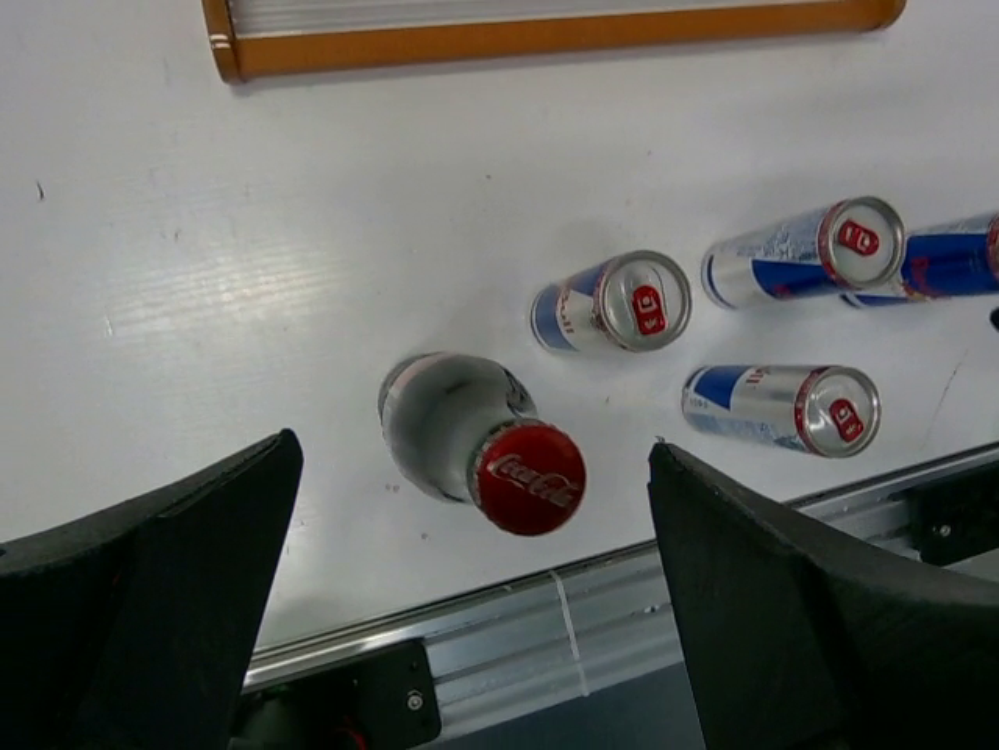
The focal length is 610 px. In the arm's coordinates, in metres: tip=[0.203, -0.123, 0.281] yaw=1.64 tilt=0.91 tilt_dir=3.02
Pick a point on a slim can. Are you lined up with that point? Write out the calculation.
Slim can: at (626, 303)
Spot straight below the gripper: (473, 451)
Gap right in the picture ~ 0.105 m
Gap up in the picture ~ 0.057 m
Picture right, in the arm's axes = (cos(yaw), sin(yaw)) = (cos(1.64), sin(1.64)) = (-0.069, 0.998)
Picture up, in the arm's axes = (-sin(yaw), cos(yaw)) = (-0.998, -0.069)
Move = gap right * picture right + gap up * picture up = 0.105 * (-0.069, 0.998) + 0.057 * (-0.998, -0.069) = (-0.064, 0.101) m
Target = tip + move = (0.203, -0.123) + (-0.064, 0.101) = (0.139, -0.022) m
Distance to move = sqrt((-0.064)**2 + 0.101**2) = 0.120 m
Lined up (within 0.02 m)? 0.120 >= 0.02, so no
